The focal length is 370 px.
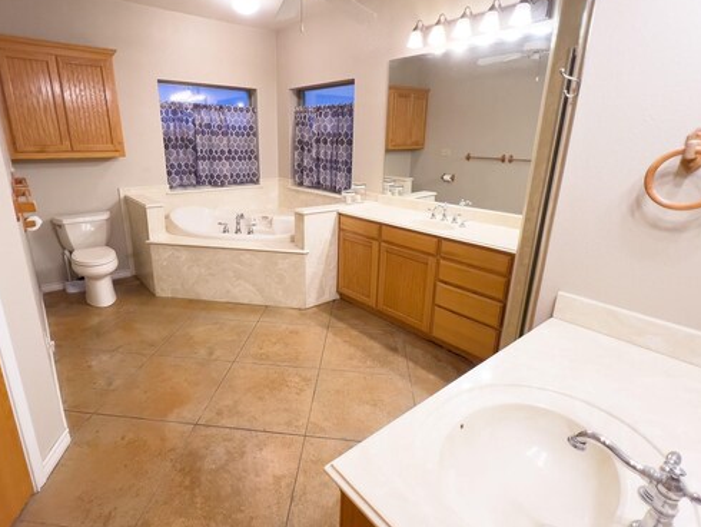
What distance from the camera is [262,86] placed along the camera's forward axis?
4.29 metres

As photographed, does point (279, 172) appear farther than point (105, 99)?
Yes

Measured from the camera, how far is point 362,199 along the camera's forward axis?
3.62 m

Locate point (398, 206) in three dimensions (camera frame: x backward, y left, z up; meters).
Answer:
(-3.39, -0.42, 0.53)

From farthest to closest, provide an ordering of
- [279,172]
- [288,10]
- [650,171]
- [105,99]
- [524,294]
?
[279,172], [105,99], [288,10], [524,294], [650,171]

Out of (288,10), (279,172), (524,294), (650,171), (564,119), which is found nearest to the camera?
(650,171)

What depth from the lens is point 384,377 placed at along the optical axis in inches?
96.1

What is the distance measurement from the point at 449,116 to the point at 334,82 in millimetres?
1445

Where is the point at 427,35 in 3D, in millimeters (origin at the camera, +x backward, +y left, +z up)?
(-2879, -584, 1797)

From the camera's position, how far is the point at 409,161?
129 inches

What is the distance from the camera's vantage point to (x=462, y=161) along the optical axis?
2.92 m

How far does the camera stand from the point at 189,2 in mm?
3258

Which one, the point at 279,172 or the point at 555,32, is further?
the point at 279,172

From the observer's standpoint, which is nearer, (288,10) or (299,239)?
(288,10)

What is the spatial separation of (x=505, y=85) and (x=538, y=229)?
158 centimetres

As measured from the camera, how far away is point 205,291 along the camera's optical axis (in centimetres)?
333

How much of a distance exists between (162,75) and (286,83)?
1384 mm

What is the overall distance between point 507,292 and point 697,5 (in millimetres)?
1481

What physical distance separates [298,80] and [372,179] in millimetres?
1611

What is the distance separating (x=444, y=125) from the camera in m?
2.99

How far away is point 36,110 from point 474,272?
3.64m

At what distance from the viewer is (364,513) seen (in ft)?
2.37

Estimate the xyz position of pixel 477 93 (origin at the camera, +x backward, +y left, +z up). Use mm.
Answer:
(-2756, -918, 1260)
